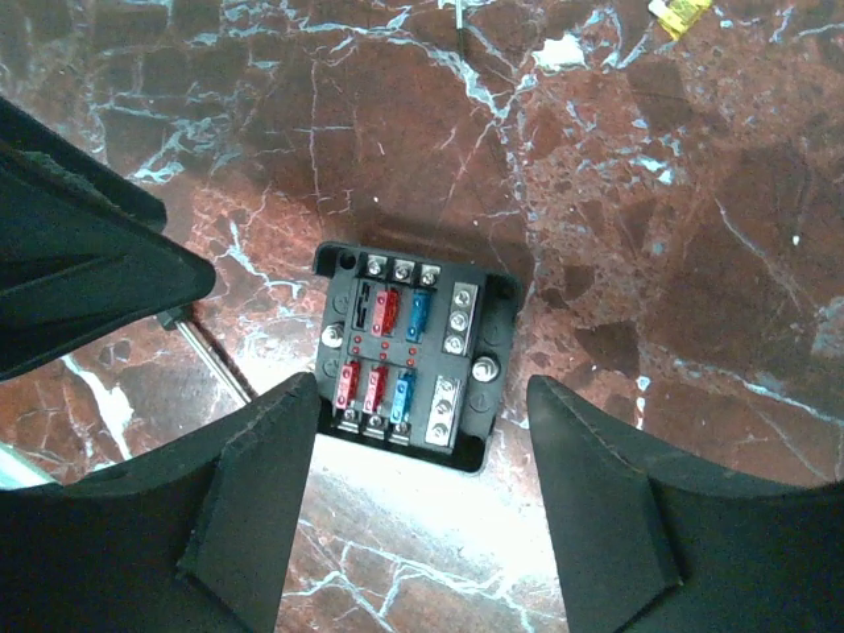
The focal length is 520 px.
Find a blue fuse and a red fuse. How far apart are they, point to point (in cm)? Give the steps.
Blue fuse: at (420, 306), depth ~ 21.6 cm
Red fuse: at (385, 315), depth ~ 21.7 cm
Offset in the image plane ~ 1.5 cm
Depth offset = 21.7 - 21.6 = 0.1 cm
Total distance = sqrt(offset in the image plane**2 + depth offset**2) = sqrt(1.5**2 + 0.1**2) = 1.5 cm
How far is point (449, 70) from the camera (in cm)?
23.3
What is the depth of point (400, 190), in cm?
24.2
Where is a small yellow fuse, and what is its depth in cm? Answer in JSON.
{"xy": [673, 23], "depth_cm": 21.2}
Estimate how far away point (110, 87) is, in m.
0.272
